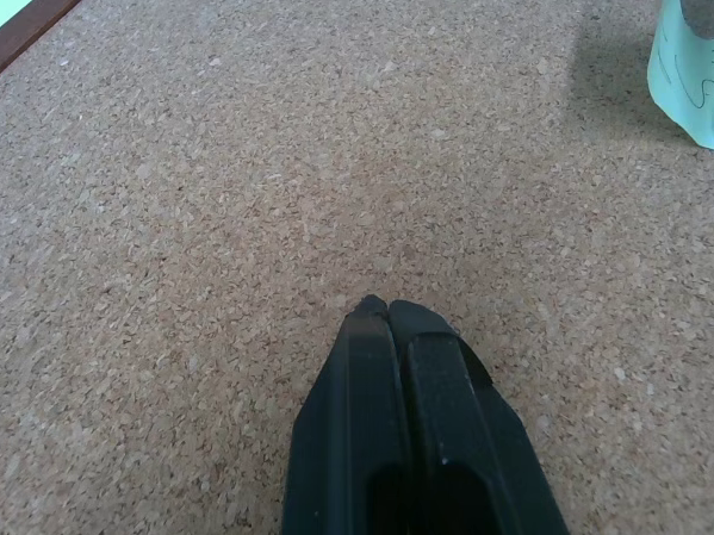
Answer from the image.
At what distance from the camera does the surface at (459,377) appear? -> approx. 0.070 metres
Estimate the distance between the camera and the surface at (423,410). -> approx. 0.062 metres
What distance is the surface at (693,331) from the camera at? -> approx. 0.099 metres
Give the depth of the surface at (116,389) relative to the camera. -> approx. 0.100 metres
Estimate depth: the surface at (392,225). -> approx. 0.120 metres
